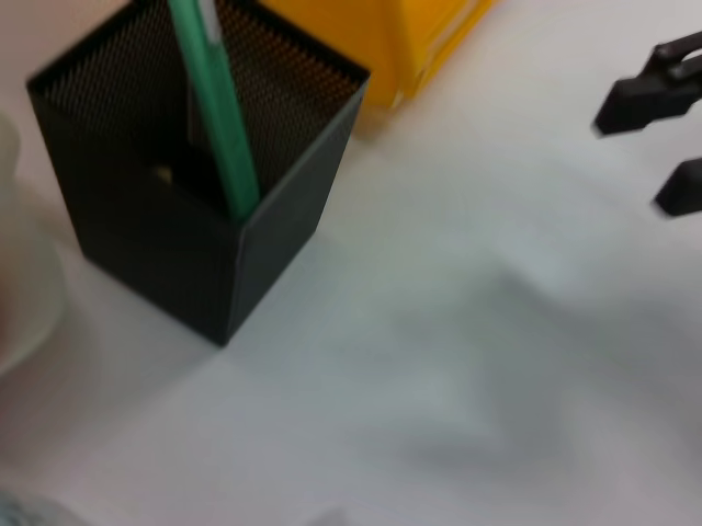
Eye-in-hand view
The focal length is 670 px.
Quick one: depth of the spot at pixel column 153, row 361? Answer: ~26.2 centimeters.
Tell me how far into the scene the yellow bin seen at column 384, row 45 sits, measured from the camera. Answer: ~28.1 centimeters.
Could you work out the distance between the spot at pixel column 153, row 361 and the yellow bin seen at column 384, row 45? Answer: ~16.0 centimeters.
